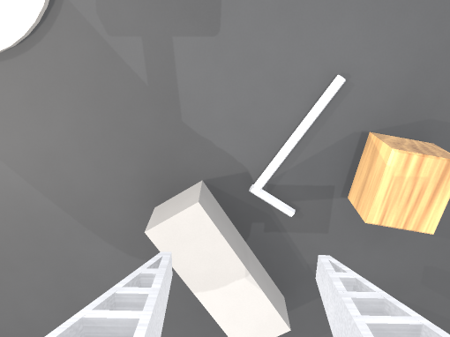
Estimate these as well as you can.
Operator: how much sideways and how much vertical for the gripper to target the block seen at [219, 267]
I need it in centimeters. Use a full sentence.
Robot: Lining the jaws up with the block seen at [219, 267] requires a translation of 1.2 centimeters left and 2.0 centimeters down.
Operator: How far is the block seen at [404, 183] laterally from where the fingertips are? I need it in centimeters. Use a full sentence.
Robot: Centering the tool tip on the block seen at [404, 183] calls for a sideways translation of 7.6 centimeters right.
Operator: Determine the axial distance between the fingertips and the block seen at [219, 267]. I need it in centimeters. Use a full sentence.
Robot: Along the gripper's pointing direction, the block seen at [219, 267] lies ahead of the fingertips by 2.6 centimeters.
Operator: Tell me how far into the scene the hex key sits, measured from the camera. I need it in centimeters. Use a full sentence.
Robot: The distance from the camera to the hex key is 18.8 centimeters.
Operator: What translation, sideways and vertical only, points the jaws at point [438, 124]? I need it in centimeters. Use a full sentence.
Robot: To face point [438, 124] head-on, the hand should translate 10.4 centimeters right and 5.2 centimeters up.
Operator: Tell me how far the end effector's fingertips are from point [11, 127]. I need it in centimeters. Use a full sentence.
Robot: Point [11, 127] lies roughly 14.4 centimeters from the fingertips.
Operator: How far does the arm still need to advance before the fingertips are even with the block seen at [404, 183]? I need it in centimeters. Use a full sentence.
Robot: The block seen at [404, 183] lies ahead of the gripper tips, along the gripper axis, by 2.1 centimeters.
